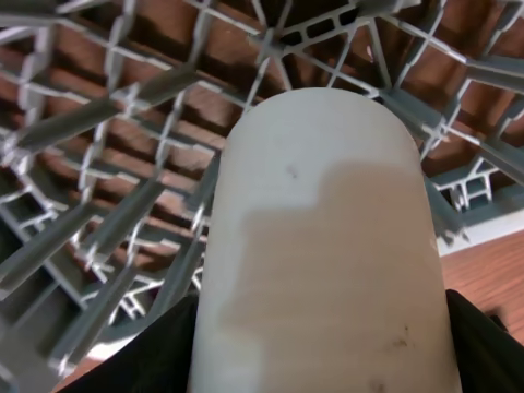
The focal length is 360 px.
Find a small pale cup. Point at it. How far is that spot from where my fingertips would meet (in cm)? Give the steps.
Where the fingertips would meet: pixel (314, 325), depth ~ 9.5 cm
Small pale cup: pixel (320, 218), depth ~ 7.4 cm
Ahead = object depth - fingertip depth = 7.4 - 9.5 = -2.1 cm
Right of the fingertips ~ 0.1 cm
Down from the fingertips ~ -3.0 cm
Distance = sqrt(ahead**2 + right**2 + down**2) = sqrt((-2.1)**2 + 0.1**2 + (-3.0)**2) = 3.7 cm
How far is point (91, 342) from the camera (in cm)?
20.1
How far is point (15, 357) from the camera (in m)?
0.213
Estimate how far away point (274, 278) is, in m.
0.069
